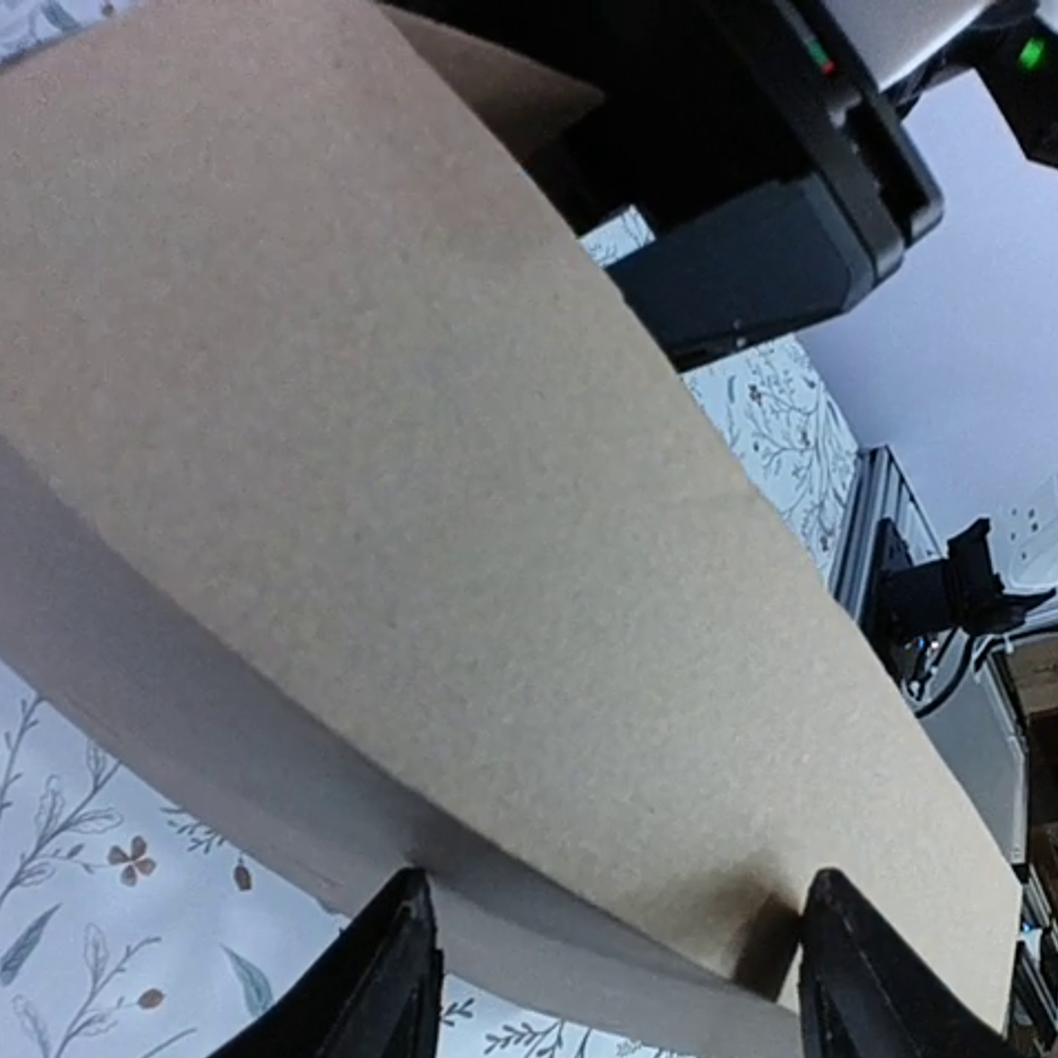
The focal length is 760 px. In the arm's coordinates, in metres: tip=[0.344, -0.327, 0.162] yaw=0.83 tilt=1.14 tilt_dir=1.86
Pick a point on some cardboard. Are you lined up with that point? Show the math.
Cardboard: pixel (316, 475)
Where the gripper would land if lowered vertically: (619, 911)
Error right in the picture ≈ -0.056 m
Error up in the picture ≈ 0.039 m
Picture right, in the arm's axes = (cos(yaw), sin(yaw)) = (cos(0.83), sin(0.83)) = (0.675, 0.738)
Picture up, in the arm's axes = (-sin(yaw), cos(yaw)) = (-0.738, 0.675)
Move = error right · picture right + error up · picture up = -0.056 · (0.675, 0.738) + 0.039 · (-0.738, 0.675) = (-0.067, -0.015) m
New position = tip + move = (0.344, -0.327) + (-0.067, -0.015) = (0.277, -0.342) m
Distance to move = √((-0.067)² + (-0.015)²) = 0.069 m
Lined up (within 0.02 m)? 0.069 ≥ 0.02, so no
